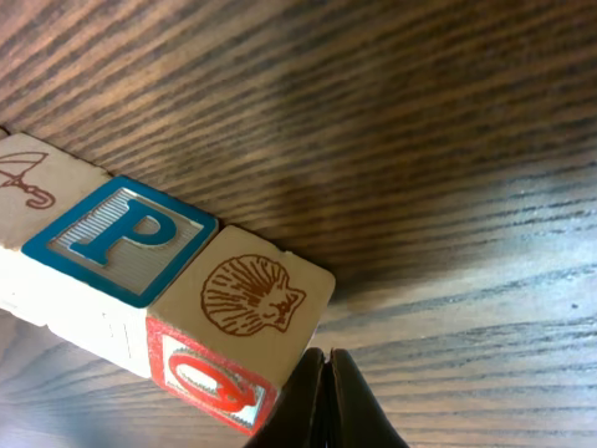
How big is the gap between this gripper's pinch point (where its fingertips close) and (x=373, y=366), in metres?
0.026

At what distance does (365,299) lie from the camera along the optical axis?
0.323ft

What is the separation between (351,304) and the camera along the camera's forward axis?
10.1 cm

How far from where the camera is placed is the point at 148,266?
88 mm

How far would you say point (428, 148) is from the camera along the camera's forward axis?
2.72 inches

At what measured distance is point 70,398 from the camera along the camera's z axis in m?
0.246

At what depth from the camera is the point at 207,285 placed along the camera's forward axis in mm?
88

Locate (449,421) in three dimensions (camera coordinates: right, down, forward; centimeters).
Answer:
(4.5, 5.9, 11.7)

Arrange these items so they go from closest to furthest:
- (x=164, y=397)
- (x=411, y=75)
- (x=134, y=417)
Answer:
(x=411, y=75) → (x=164, y=397) → (x=134, y=417)

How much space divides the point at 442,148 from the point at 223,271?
0.052 metres

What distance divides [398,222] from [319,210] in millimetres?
17

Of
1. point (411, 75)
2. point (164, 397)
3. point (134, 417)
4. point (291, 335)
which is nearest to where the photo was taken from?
point (411, 75)

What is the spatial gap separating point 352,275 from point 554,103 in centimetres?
5.4

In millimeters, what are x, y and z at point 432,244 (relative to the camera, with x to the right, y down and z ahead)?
(27, 4, 81)

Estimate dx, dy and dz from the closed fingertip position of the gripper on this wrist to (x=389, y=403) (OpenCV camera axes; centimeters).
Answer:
(2.3, 2.1, 2.9)

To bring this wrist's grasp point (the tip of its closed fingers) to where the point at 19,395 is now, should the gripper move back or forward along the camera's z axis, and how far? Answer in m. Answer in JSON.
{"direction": "forward", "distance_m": 0.188}

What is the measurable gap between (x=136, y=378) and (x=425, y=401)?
13.3 cm

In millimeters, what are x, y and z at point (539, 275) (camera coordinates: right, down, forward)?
(47, 10, 76)

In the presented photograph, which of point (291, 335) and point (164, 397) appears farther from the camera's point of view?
point (164, 397)

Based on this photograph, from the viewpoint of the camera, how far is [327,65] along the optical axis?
0.067 m

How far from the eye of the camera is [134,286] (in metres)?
0.085

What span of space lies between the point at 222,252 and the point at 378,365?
5.6 cm

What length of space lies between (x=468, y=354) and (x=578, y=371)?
0.024m

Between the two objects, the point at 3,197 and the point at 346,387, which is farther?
the point at 3,197

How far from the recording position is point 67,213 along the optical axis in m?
0.094

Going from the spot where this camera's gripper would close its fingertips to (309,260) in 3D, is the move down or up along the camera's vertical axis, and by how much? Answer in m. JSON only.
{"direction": "up", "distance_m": 0.026}

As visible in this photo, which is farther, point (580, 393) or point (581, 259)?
point (580, 393)
